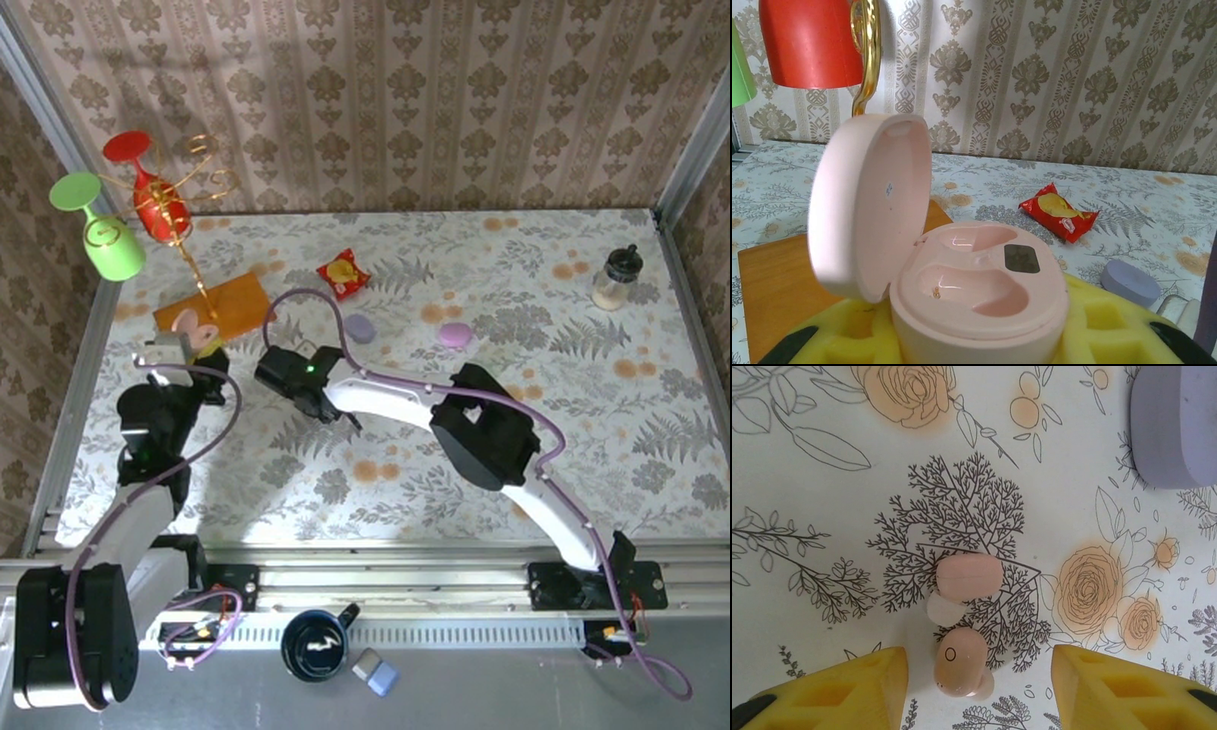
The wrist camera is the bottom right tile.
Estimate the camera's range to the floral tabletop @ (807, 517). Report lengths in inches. About 3.1 in.
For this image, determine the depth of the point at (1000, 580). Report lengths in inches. About 3.8 in.
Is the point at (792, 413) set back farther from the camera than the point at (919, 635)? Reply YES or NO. NO.
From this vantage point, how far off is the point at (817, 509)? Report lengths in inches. About 3.2 in.
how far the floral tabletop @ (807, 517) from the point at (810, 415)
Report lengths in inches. About 1.1 in.
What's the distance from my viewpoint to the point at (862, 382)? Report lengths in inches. About 3.3 in.
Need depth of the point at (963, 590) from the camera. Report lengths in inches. About 3.5 in.
